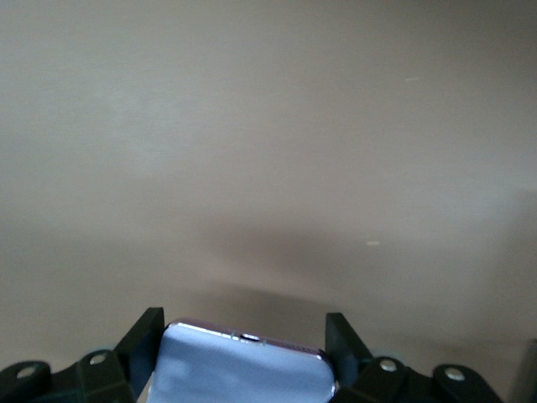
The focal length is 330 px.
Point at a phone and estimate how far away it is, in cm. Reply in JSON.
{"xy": [211, 363], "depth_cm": 12.1}
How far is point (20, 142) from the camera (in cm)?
24.7
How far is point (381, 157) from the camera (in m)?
0.267
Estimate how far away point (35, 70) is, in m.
0.244
